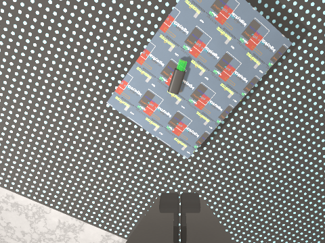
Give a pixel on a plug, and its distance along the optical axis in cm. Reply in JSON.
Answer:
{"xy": [177, 78], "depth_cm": 38.9}

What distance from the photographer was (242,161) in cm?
49.0

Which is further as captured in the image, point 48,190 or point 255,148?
point 48,190

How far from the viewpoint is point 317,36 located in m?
0.404

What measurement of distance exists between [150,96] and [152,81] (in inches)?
0.99

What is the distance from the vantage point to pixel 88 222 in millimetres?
555

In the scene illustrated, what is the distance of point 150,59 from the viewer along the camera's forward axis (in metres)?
0.392

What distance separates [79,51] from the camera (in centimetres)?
42.7

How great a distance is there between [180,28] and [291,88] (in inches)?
8.49

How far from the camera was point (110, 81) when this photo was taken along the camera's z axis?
44.3cm

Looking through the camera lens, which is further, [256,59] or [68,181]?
[68,181]

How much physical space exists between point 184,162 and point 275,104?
0.634 feet

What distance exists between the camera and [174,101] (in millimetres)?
414

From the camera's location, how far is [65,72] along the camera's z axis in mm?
441

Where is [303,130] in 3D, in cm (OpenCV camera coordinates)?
(25.5, 1.5, 46.1)

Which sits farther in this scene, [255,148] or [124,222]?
[124,222]

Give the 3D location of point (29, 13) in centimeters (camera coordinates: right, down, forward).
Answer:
(-20.4, -16.7, 40.9)

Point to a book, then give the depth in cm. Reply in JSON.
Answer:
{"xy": [213, 70], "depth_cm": 39.4}

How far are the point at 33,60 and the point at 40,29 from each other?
52 millimetres
